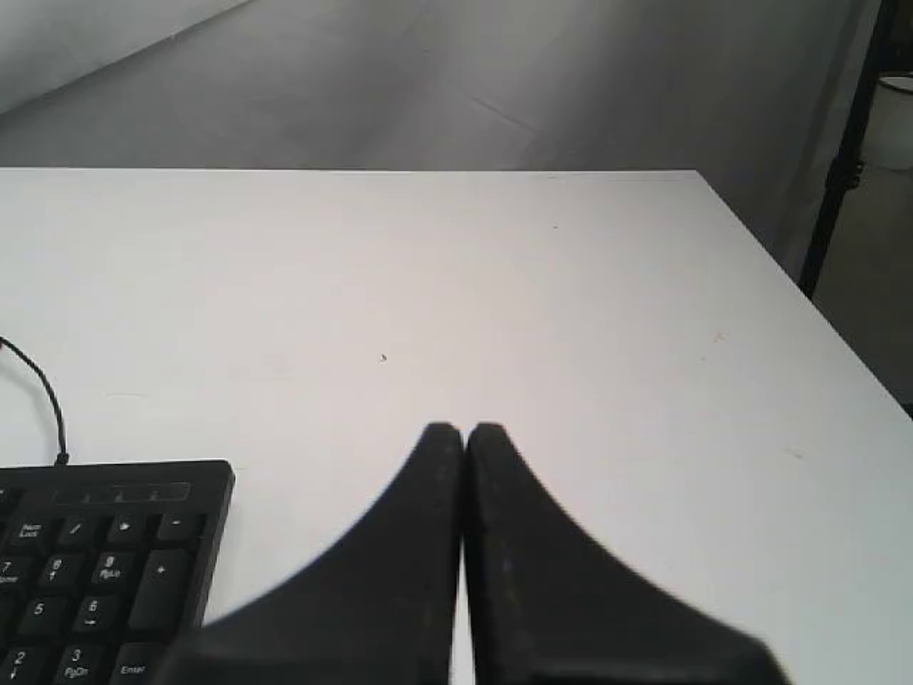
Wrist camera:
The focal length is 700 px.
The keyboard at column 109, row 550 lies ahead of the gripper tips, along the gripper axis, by 137 millimeters.
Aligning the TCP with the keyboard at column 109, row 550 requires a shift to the left.
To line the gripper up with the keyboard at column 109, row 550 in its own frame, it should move 141 millimeters to the left and 117 millimeters down.
